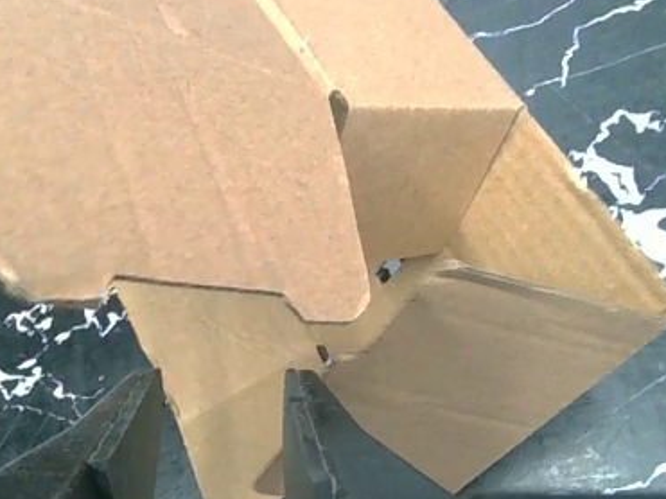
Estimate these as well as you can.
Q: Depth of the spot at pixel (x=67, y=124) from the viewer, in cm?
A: 8.0 cm.
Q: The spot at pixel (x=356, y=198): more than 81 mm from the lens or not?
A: Yes.
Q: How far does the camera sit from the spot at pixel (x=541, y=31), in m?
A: 0.252 m.
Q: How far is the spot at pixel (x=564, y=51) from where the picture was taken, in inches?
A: 9.8 in.
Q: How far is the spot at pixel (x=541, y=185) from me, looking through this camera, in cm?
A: 16.5 cm.
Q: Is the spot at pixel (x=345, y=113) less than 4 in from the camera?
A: No.
